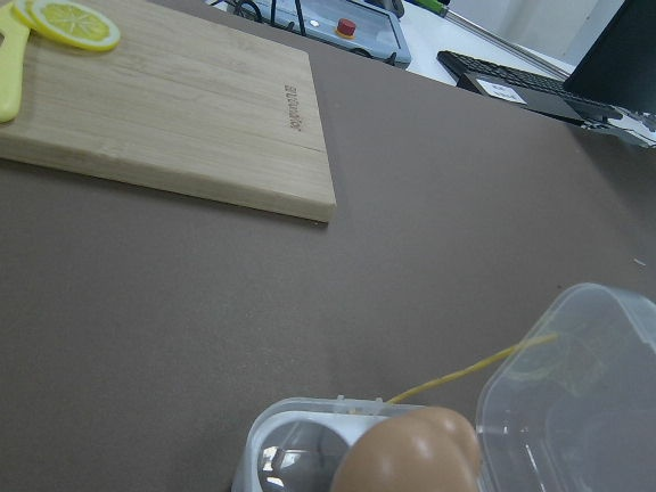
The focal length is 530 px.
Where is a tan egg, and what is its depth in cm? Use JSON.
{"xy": [403, 490], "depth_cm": 13.3}
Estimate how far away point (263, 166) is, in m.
0.359
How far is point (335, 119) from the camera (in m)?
0.483
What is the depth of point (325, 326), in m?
0.304
